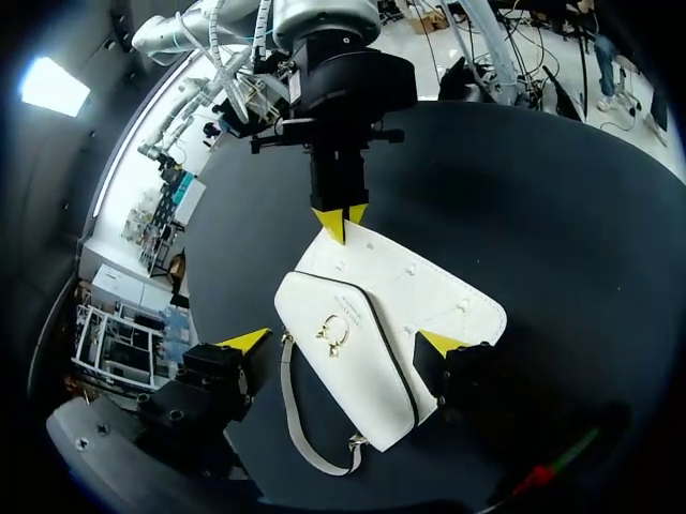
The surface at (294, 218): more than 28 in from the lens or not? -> No
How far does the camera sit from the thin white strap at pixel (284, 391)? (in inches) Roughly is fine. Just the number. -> 10
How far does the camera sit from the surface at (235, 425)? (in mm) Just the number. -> 288
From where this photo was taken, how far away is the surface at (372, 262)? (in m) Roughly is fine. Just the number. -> 0.19
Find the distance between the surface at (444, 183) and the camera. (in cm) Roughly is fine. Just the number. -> 23
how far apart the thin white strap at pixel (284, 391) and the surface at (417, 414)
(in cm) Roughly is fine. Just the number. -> 19
